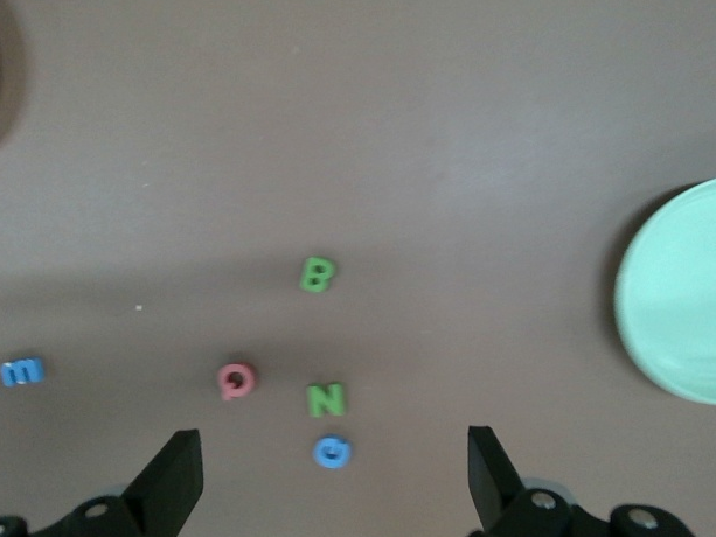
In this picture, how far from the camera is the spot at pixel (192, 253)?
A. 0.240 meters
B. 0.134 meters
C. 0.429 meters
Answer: C.
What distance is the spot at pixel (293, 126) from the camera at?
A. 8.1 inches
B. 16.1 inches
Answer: B.
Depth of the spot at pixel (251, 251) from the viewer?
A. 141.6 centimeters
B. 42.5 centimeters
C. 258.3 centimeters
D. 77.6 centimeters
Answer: B.
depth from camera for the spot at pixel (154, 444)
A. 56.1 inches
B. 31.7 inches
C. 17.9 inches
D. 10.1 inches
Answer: C.
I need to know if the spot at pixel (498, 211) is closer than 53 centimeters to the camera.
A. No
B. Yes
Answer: B.
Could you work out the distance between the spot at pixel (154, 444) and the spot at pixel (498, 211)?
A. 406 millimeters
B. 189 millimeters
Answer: A.
